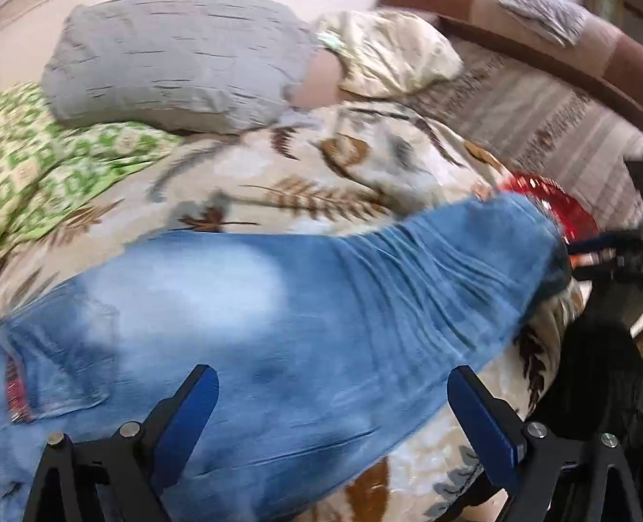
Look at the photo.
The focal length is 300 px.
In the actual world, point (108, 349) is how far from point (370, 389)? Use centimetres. 19.2 cm
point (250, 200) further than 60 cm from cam nope
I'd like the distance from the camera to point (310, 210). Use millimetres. 367 mm
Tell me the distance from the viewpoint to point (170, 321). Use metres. 0.182 m
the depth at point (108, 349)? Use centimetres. 16.0 cm
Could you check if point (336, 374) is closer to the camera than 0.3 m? yep
